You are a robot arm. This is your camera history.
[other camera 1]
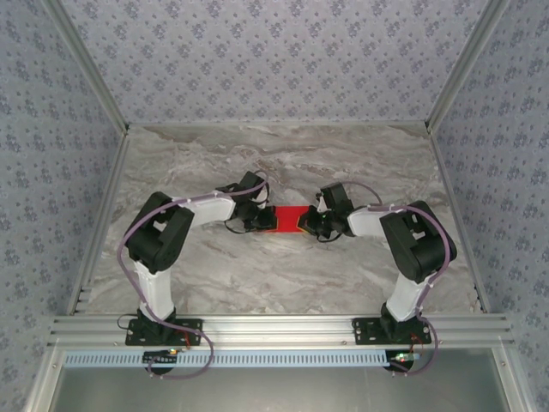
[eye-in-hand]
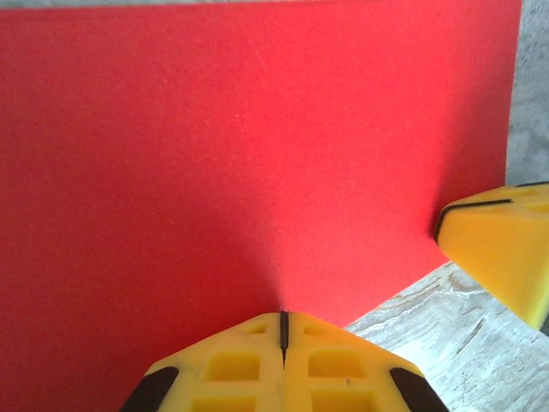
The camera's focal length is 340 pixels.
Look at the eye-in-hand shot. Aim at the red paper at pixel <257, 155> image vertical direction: up
